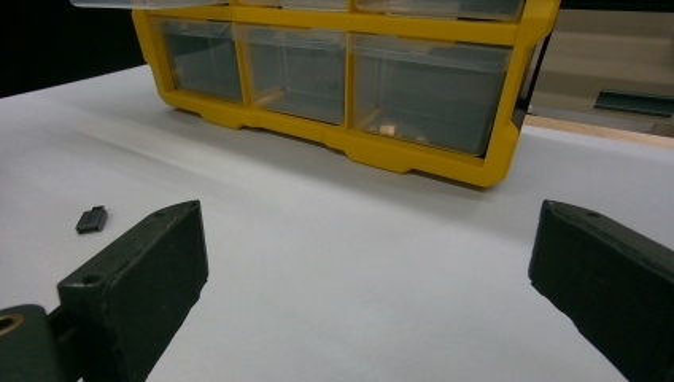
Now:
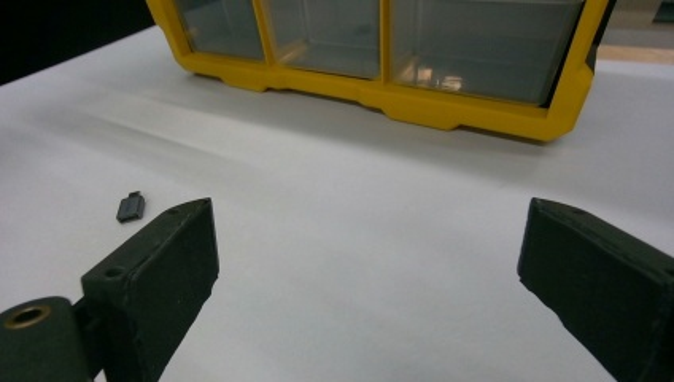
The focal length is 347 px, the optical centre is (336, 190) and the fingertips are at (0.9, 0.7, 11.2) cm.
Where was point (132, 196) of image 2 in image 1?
[95, 209]
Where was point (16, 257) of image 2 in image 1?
out of view
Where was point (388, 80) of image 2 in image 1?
[351, 126]
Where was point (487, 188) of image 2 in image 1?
[431, 224]
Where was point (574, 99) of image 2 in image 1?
[504, 151]
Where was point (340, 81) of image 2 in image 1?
[309, 124]
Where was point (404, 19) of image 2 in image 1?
[368, 76]
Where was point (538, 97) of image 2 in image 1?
[477, 149]
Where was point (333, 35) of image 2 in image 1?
[307, 86]
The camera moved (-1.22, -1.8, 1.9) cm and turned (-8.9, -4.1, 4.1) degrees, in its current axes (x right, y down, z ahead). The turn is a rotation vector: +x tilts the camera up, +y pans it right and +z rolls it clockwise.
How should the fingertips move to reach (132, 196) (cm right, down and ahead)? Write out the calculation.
Match in image 1: (95, 209)
Lens distortion: small
Without the rotation = (95, 209) rotated by (8.9, 4.1, -4.1) degrees = (130, 171)
Shift in y = 171 − 196 = -25 px
Pixels from centre = 171 − 190 = -19 px
Depth = (focal length × move down − pixels from centre × move ahead) ÷ shift = (347 × (-1.8) − (-19) × 1.9) ÷ (-25) = (-624.6 − (-36.1)) ÷ (-25) = -588.5 ÷ (-25) = 23.5 cm
Right of the camera = (x − centre x) × depth ÷ focal length = (132 − 336) × 23.5 ÷ 347 = -13.8 cm
Down from the camera = (y − centre y) × depth ÷ focal length = (196 − 190) × 23.5 ÷ 347 = 0.4 cm
Offset = (right, down, depth) − fingertips = (-13.8, 0.4, 23.5) − (0.9, 0.7, 11.2) = (-14.7, -0.3, 12.3) cm
If I closed now, would that point be between the fingertips? no
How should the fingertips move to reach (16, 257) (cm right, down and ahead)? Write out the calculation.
Match in image 1: out of view, so can't triangulate
Depth ≈ 21.4 cm
Right of the camera ≈ -19.9 cm
Down from the camera ≈ 4.1 cm
Offset = (right, down, depth) − fingertips = (-19.9, 4.1, 21.4) − (0.9, 0.7, 11.2) = (-20.8, 3.4, 10.2) cm
If I closed now, would that point be between the fingertips? no
